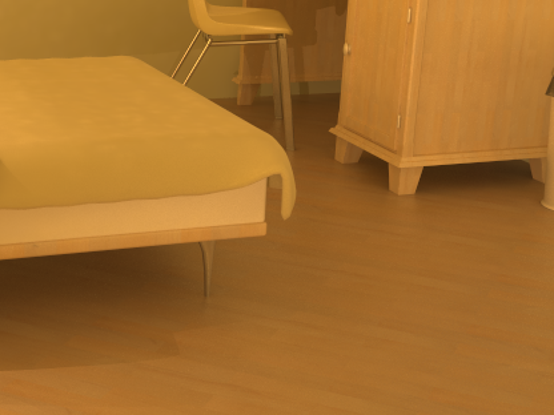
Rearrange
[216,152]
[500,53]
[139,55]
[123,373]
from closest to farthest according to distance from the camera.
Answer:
[123,373] < [216,152] < [500,53] < [139,55]

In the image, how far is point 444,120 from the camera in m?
3.92

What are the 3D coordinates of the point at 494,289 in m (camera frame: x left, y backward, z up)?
(-0.57, -3.13, -0.21)

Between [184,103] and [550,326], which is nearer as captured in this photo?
[550,326]

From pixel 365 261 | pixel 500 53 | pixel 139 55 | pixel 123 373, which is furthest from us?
pixel 139 55

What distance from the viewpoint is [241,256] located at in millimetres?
3258

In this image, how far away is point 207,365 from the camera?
2.57 metres

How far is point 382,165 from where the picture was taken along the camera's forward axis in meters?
4.25

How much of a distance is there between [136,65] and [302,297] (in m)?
0.99

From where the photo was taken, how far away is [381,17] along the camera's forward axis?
154 inches

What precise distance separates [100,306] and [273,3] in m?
2.40

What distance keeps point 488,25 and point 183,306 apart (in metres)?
1.58

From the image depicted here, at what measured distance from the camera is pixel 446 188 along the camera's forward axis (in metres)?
4.02

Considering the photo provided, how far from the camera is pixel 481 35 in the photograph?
3878 millimetres

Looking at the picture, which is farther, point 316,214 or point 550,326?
point 316,214

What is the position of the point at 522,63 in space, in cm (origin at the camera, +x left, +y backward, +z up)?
(-80, -398, 47)

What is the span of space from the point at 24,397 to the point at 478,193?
6.70 feet

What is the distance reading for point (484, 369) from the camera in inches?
104

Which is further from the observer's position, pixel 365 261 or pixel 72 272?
pixel 365 261

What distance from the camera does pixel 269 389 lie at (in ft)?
8.15

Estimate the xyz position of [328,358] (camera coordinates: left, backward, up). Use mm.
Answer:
(-114, -2652, -339)

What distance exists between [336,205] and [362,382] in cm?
127

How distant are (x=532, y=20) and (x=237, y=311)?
1653 millimetres
